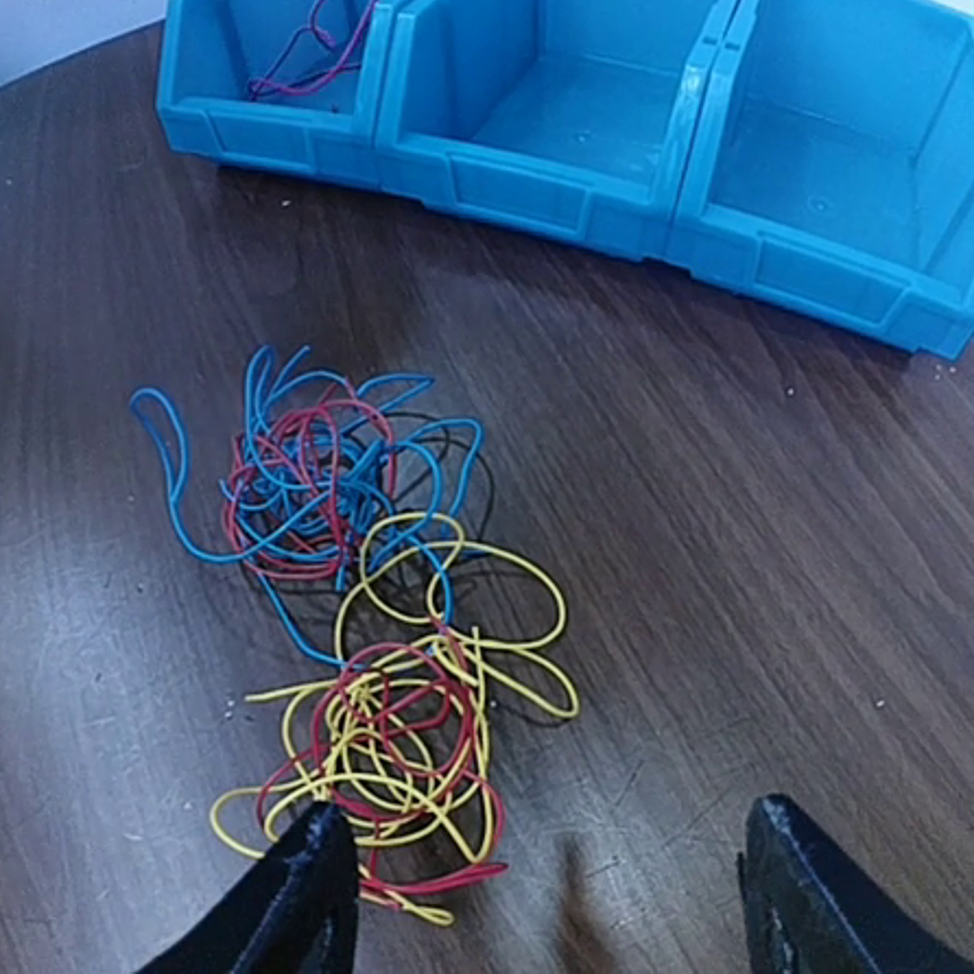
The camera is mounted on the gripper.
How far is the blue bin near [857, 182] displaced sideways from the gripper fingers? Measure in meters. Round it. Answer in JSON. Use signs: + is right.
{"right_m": 0.20}
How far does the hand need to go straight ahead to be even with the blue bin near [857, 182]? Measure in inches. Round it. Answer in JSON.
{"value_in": 16}
